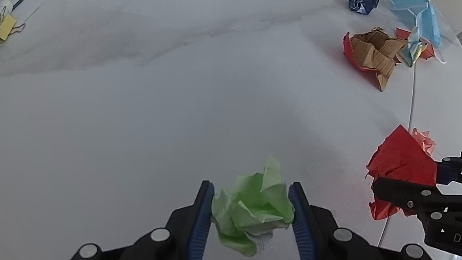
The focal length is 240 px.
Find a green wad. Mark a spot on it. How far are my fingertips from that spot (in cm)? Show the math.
Where the fingertips would meet: pixel (249, 196), depth ≈ 13.1 cm
Green wad: pixel (253, 215), depth ≈ 10.3 cm
Ahead = object depth - fingertip depth = 10.3 - 13.1 = -2.8 cm
Right of the fingertips ≈ 0.2 cm
Down from the fingertips ≈ 0.1 cm
Distance = sqrt(ahead^2 + right^2 + down^2) = sqrt((-2.8)^2 + 0.2^2 + 0.1^2) = 2.8 cm
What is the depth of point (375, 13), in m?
0.371
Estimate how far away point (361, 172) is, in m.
0.232
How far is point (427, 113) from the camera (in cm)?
29.0
